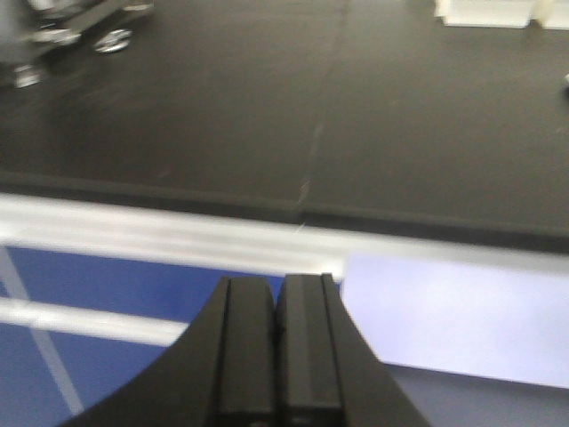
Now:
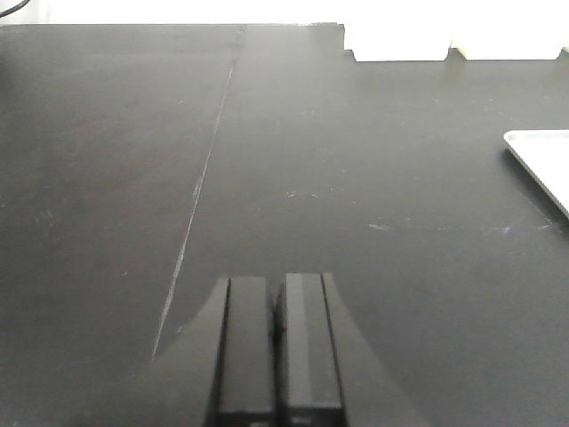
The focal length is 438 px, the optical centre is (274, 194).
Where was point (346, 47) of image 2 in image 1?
[436, 15]
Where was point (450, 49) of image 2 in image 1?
[529, 20]
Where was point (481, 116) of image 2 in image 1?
[549, 66]
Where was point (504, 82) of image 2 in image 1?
out of view
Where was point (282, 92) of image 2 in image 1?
[383, 43]
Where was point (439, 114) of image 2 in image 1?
[514, 63]
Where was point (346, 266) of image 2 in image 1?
[433, 140]
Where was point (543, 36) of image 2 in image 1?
out of view
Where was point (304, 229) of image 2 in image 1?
[403, 121]
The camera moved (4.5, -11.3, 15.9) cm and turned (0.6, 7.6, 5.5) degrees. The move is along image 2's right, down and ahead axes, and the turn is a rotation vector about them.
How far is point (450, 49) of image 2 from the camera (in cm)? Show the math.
In image 1: (529, 20)
Lens distortion: small
Without the rotation = (529, 20) rotated by (-0.6, -7.6, -5.5) degrees = (440, 16)
Parallax in y = 16 − 49 = -33 px
Pixels from centre = 16 − 194 = -178 px
Depth = (focal length × move down − pixels from centre × move ahead) / parallax = (438 × (-11.3) − (-178) × 15.9) / (-33) = (-4949.4 − (-2830.2)) / (-33) = -2119.2 / (-33) = 64.2 cm
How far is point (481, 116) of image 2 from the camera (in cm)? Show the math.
In image 1: (549, 66)
Lens distortion: small
Without the rotation = (549, 66) rotated by (-0.6, -7.6, -5.5) degrees = (461, 58)
Parallax in y = 58 − 116 = -58 px
Pixels from centre = 58 − 194 = -136 px
Depth = (focal length × move down − pixels from centre × move ahead) / parallax = (438 × (-11.3) − (-136) × 15.9) / (-58) = (-4949.4 − (-2162.4)) / (-58) = -2787 / (-58) = 48.1 cm
